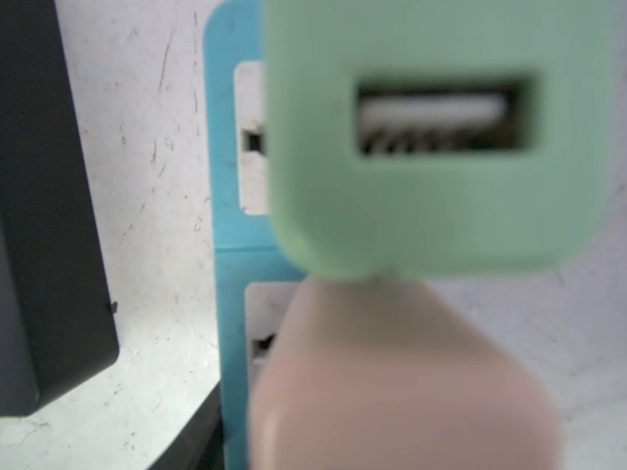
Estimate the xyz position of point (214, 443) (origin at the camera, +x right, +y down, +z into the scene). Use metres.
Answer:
(-0.025, 0.050, 0.069)

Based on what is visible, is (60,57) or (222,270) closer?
(222,270)

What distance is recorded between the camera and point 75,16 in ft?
0.353

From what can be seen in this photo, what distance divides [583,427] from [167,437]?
162mm

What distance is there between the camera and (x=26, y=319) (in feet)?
0.298

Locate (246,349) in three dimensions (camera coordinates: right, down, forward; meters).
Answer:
(-0.019, 0.030, 0.075)

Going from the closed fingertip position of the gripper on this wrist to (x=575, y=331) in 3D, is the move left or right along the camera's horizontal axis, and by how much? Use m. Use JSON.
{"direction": "right", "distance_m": 0.087}

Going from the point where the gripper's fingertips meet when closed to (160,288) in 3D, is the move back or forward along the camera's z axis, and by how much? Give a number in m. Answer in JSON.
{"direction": "forward", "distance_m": 0.019}

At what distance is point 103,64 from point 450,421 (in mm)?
155

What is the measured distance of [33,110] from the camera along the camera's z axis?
0.097m

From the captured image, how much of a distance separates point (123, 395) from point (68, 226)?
76 millimetres

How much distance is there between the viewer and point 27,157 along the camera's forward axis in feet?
0.308

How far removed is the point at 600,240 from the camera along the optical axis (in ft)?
0.274

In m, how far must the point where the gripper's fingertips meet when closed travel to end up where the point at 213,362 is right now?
0.045

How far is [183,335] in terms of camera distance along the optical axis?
11.5 cm

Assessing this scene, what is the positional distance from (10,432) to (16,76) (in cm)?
16.8

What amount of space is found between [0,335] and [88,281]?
28 mm

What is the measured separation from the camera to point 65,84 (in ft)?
0.357

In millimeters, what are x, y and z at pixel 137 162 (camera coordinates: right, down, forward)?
(-73, -29, 110)

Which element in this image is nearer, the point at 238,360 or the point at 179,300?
the point at 238,360

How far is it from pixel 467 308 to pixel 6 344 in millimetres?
159

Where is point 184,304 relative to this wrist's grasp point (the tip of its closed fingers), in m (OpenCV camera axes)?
(-0.054, -0.020, 0.018)

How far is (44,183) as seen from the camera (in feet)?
0.324

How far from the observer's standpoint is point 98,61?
0.108 meters
